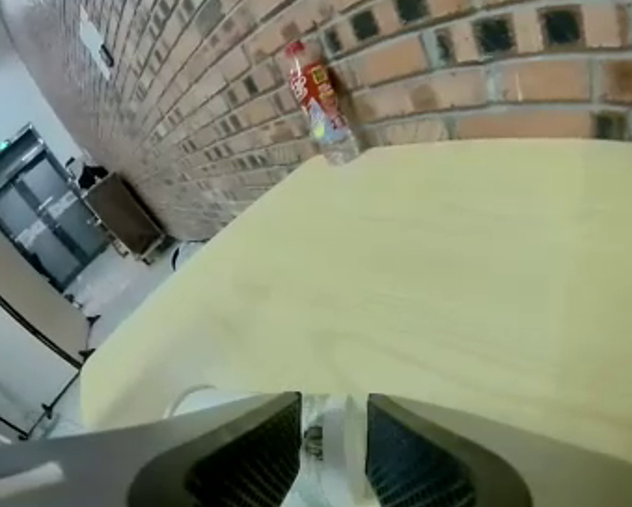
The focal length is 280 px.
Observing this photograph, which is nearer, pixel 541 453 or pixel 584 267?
pixel 541 453

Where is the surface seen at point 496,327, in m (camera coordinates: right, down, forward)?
(0.113, 0.046, 0.152)

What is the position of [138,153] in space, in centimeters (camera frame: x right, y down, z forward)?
(-112.3, -63.2, 160.3)

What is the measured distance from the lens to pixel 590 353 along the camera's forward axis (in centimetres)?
10.9

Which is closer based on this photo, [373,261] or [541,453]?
[541,453]

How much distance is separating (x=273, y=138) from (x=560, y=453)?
71.5 cm

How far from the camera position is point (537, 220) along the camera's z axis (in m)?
0.19

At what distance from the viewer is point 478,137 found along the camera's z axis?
34.0 cm

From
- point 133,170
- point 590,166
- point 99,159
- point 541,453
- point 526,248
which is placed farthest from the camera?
point 99,159

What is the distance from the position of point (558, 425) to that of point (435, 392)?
0.07 m

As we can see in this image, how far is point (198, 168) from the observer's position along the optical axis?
1.11 meters

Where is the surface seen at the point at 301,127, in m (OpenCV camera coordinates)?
(-0.034, -0.265, 0.569)

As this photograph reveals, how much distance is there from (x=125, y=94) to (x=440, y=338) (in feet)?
5.02

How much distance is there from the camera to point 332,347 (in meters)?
0.20

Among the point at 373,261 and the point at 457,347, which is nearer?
the point at 457,347

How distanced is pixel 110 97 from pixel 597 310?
1902 mm

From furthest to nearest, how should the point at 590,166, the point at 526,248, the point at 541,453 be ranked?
1. the point at 590,166
2. the point at 526,248
3. the point at 541,453

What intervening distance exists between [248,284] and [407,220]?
18.8 centimetres

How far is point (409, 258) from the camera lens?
0.771ft

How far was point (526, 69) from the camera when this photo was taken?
0.24 meters

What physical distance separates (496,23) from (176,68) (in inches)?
31.74

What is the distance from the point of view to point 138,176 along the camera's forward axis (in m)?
2.08

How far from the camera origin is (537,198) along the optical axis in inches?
8.35
